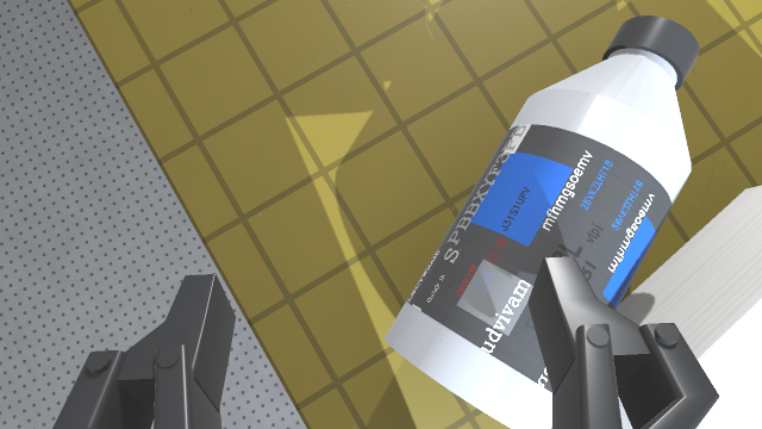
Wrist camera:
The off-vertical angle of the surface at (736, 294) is 0 deg.
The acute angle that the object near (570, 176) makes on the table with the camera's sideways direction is 58 deg.
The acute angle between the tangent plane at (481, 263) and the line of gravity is 52 deg.
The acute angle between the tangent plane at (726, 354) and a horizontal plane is 0 deg.
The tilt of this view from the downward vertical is 7 deg.
